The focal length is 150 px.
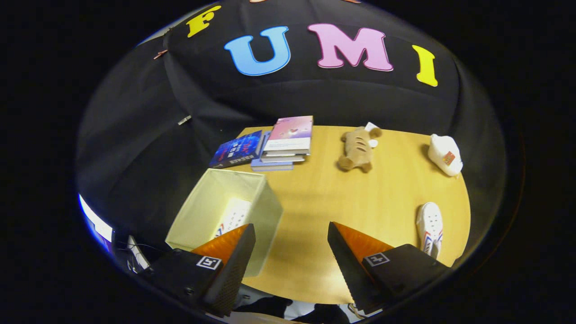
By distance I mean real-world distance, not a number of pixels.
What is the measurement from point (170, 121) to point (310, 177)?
37.89 inches

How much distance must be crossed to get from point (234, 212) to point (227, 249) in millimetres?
406

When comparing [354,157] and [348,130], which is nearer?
[354,157]

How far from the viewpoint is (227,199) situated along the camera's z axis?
0.483 metres

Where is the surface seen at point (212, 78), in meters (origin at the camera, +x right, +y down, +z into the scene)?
(-0.467, -0.604, 0.616)

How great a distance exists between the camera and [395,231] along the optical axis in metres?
0.290

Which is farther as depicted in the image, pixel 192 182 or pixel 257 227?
pixel 192 182

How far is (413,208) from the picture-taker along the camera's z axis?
1.035 feet

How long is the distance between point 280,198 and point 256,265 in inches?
9.79

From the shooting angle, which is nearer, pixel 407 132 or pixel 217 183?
pixel 217 183

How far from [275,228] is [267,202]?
121mm

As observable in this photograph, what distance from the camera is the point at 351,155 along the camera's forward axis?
0.456m

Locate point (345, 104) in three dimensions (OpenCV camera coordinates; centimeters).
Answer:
(26.1, -35.3, 62.6)

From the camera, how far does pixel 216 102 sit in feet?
2.577

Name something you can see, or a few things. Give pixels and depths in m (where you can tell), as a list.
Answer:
- dark blue book [236,150]: 0.606 m
- brown plush toy [357,148]: 0.462 m
- wooden table [350,193]: 0.421 m
- cream fabric storage box [266,204]: 0.316 m
- white plush toy [445,154]

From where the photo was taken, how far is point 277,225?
390 millimetres

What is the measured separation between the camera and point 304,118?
2.016 ft

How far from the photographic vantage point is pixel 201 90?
2.278 ft
